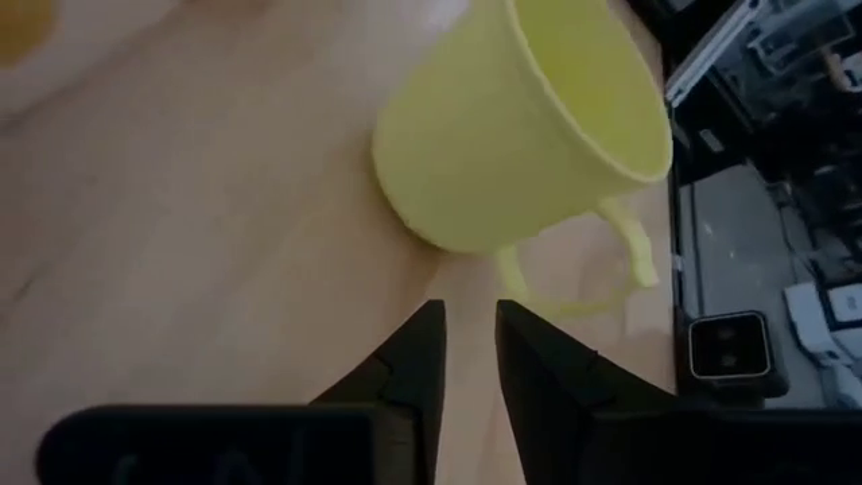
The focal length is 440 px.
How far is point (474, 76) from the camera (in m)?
0.131
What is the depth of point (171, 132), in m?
0.145
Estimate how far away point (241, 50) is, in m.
0.172
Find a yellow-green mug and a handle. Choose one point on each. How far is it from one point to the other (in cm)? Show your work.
Yellow-green mug: pixel (521, 134), depth: about 12.8 cm
Handle: pixel (612, 210), depth: about 14.2 cm
Gap across the image: about 3.9 cm
Depth gap = 14.2 - 12.8 = 1.4 cm
Distance = sqrt(gap across the image^2 + depth gap^2) = sqrt(3.9^2 + 1.4^2) = 4.1 cm
